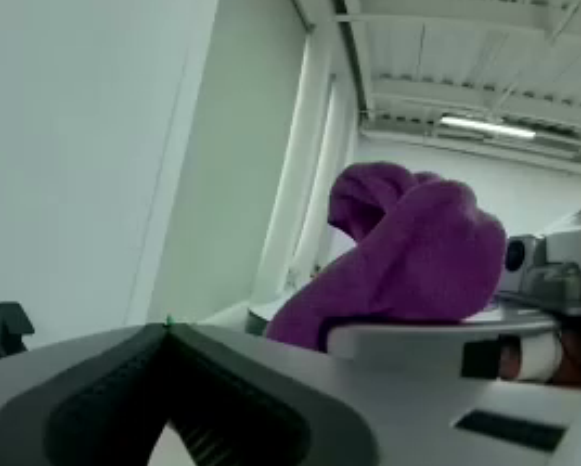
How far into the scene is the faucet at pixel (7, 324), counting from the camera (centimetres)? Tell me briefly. From where the picture was taken, the faucet at pixel (7, 324) is about 38.6 cm away.
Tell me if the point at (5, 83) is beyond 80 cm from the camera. No
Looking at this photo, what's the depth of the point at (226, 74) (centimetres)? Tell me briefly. The point at (226, 74) lies at roughly 135.3 cm from the camera.
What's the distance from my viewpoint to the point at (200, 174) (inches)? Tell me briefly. Along the camera's viewing axis, the point at (200, 174) is 53.5 in out.
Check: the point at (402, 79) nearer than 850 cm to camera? Yes
